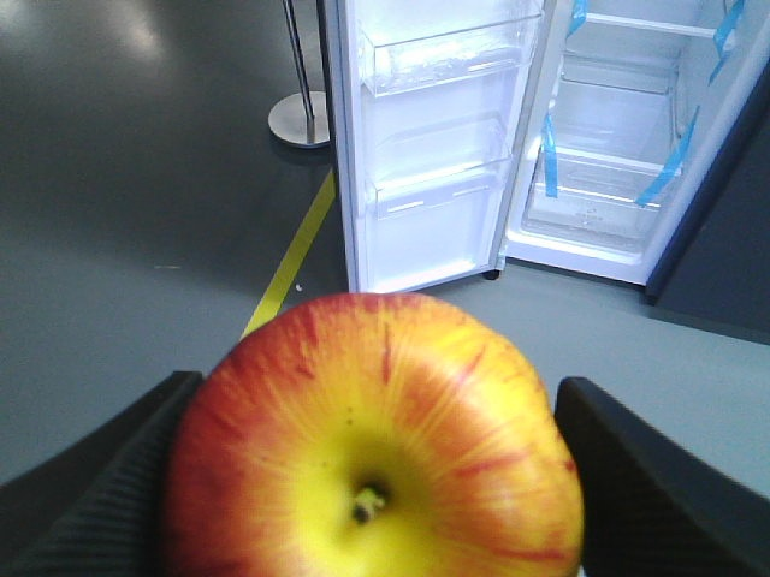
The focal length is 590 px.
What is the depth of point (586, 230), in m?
1.47
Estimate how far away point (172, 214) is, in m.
1.70
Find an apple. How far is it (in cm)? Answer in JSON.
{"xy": [373, 435], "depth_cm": 9.1}
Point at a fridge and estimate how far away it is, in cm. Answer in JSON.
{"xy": [549, 132], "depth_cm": 131.7}
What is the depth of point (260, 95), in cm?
206.0
